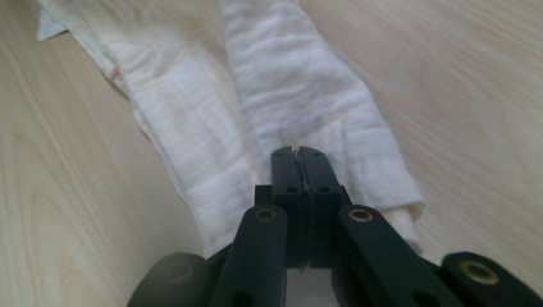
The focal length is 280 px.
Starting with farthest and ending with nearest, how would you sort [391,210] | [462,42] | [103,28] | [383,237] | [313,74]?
[103,28] → [462,42] → [313,74] → [391,210] → [383,237]

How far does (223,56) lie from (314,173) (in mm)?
83

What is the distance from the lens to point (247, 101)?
114 millimetres

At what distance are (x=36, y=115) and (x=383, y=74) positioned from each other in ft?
0.601

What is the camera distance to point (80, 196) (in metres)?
0.127

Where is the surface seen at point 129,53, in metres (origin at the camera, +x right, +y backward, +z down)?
(-0.078, -0.154, -0.056)

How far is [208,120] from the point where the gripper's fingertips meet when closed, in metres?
0.040

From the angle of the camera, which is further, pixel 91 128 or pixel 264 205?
pixel 91 128

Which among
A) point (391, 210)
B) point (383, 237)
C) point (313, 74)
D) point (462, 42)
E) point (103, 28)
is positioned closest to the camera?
point (383, 237)

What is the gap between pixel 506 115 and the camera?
11.7cm

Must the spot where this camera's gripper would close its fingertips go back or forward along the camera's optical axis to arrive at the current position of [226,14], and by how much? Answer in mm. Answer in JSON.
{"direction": "forward", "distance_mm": 29}

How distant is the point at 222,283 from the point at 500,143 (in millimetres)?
123

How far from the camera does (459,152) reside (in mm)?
113

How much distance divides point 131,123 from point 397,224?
12.7 cm

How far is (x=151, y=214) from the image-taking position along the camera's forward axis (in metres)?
0.118

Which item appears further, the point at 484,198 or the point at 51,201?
the point at 51,201

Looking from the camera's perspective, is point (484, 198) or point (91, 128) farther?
point (91, 128)

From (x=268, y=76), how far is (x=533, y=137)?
110mm

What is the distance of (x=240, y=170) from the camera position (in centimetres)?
9.9

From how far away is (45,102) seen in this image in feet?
0.504

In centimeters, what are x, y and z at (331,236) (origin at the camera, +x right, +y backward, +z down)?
(1.6, -7.5, 2.2)

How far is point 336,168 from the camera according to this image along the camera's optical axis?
95 mm

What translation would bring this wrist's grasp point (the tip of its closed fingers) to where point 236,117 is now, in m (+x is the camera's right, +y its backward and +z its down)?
(-0.023, -0.001, -0.021)

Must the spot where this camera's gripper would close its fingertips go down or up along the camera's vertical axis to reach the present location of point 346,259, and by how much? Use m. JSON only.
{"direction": "down", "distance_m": 0.019}

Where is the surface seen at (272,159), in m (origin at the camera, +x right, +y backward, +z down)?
(0.000, -0.092, 0.002)

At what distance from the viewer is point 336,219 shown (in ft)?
0.236

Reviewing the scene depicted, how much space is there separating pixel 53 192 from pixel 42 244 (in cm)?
2.4
